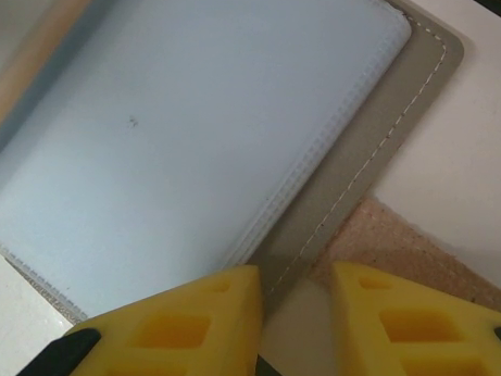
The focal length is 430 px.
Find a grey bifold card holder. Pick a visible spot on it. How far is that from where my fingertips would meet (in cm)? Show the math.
Where the fingertips would meet: pixel (295, 285), depth ≈ 9.3 cm
Grey bifold card holder: pixel (212, 89), depth ≈ 9.9 cm
Ahead = object depth − fingertip depth = 9.9 − 9.3 = 0.6 cm
Right of the fingertips ≈ -1.9 cm
Down from the fingertips ≈ -4.3 cm
Distance = √(ahead² + right² + down²) = √(0.6² + (-1.9)² + (-4.3)²) = 4.7 cm
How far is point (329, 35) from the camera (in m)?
0.104
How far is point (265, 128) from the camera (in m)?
0.095
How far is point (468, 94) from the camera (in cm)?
10.0
